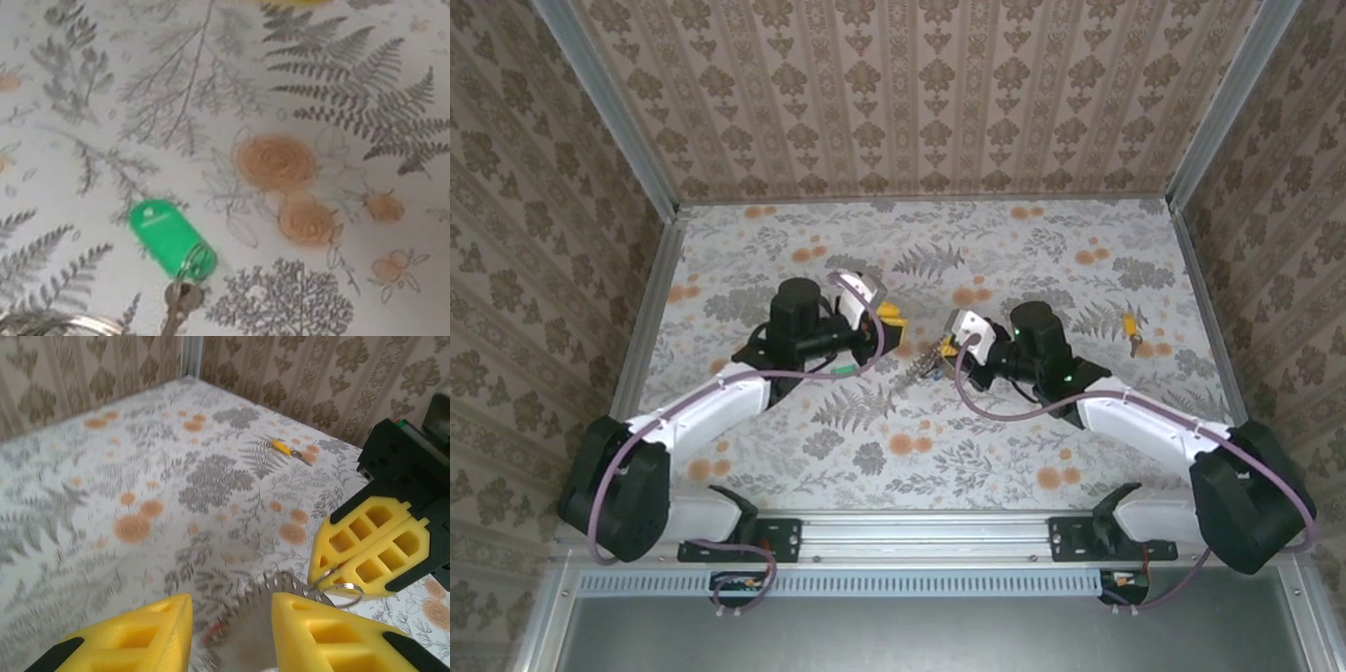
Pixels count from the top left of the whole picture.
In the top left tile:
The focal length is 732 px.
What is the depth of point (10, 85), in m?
0.360
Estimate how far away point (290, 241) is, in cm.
32.7
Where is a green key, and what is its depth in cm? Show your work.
Location: (168, 239)
Edges: (153, 256), (190, 225)
Span in pixels = √((190 - 153)² + (256 - 225)²) = 48 px
Actual span ≈ 2.1 cm
Depth = focal length × actual span / span in pixels = 732 × 2.1 / 48 = 32.0 cm
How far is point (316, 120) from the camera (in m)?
0.382
